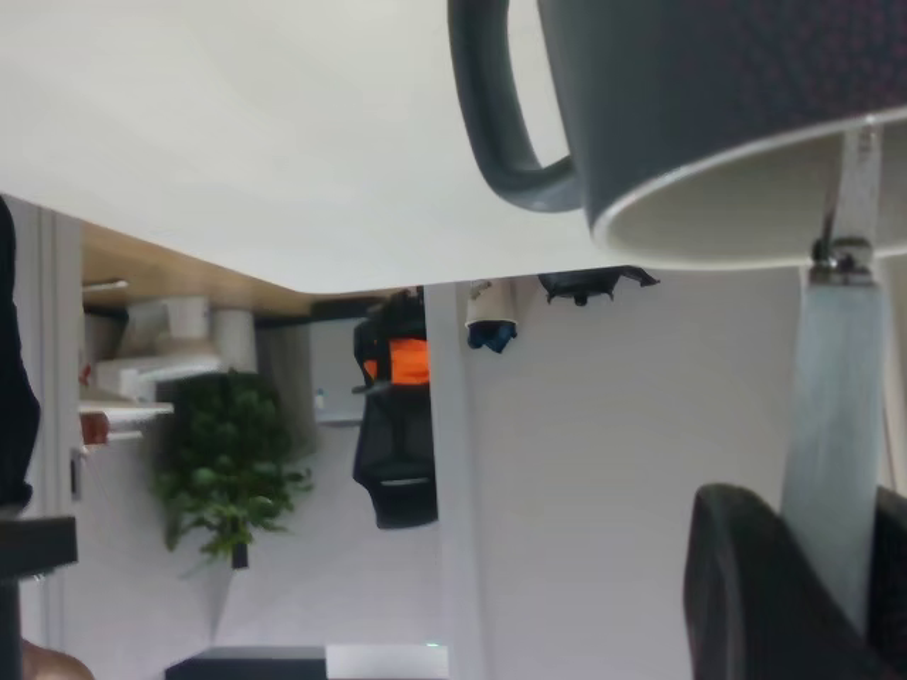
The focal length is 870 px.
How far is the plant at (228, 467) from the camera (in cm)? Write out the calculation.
Actual size ≈ 103.3 cm
Endpoints: (208, 376), (246, 545)
Apparent size = √((246 − 208)² + (545 − 376)²) = 173 px
Distance from the camera = focal length × actual size ÷ apparent size = 870 × 103.3 ÷ 173 = 519.5 cm
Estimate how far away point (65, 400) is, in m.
2.02
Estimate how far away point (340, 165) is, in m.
0.39
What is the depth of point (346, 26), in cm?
26.7
